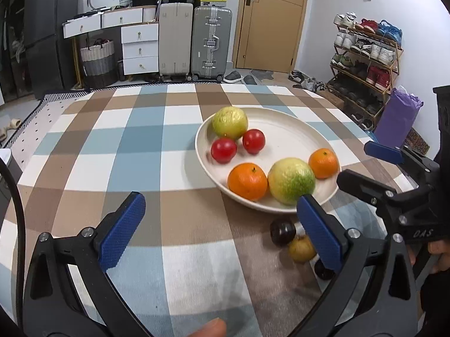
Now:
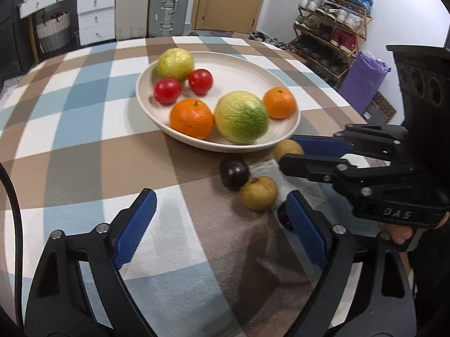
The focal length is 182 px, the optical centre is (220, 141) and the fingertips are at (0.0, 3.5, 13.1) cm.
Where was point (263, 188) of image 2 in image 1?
[306, 245]
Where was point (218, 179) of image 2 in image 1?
[268, 236]
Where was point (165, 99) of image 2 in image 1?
[221, 158]
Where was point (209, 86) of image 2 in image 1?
[261, 146]
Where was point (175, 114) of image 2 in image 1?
[234, 178]
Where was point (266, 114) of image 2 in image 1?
[313, 179]
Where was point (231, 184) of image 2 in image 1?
[279, 241]
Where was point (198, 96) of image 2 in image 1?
[251, 155]
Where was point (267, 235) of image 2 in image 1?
[303, 283]
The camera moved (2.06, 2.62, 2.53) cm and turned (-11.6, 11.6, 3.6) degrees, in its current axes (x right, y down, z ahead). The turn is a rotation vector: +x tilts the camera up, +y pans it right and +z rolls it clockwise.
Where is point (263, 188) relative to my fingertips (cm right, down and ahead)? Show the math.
Same point in image 1: (306, 245)
Lens distortion: too large to triangulate
Depth ≈ 14.4 cm
Right of the camera ≈ 3.5 cm
Down from the camera ≈ 3.9 cm
Offset = (right, down, depth) - fingertips = (3.5, 3.9, 14.4) - (0.0, 3.5, 13.1) = (3.5, 0.4, 1.3) cm
If I closed now, would that point be between the fingertips? maybe
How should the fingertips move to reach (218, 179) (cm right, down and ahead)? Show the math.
Same point in image 1: (268, 236)
Lens distortion: too large to triangulate
Depth ≈ 17.3 cm
Right of the camera = (x - centre x) · depth / focal length = (218 - 220) · 17.3 / 182 = -0.2 cm
Down from the camera = (y - centre y) · depth / focal length = (179 - 141) · 17.3 / 182 = 3.6 cm
Offset = (right, down, depth) - fingertips = (-0.2, 3.6, 17.3) - (0.0, 3.5, 13.1) = (-0.2, 0.1, 4.2) cm
If I closed now, would that point be between the fingertips? no
